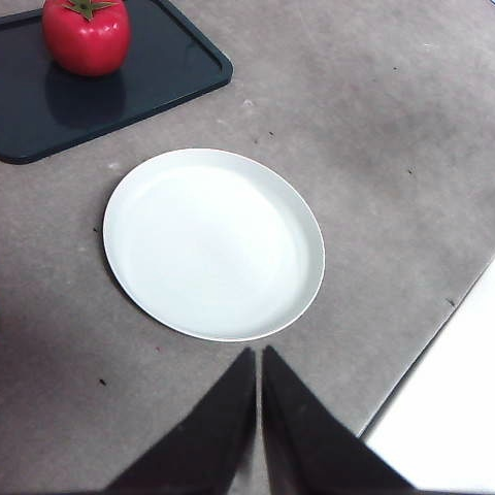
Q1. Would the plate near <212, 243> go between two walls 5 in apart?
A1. nope

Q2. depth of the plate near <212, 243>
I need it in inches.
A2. 15.8 in

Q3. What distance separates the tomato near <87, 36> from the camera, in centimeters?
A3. 41.5 cm

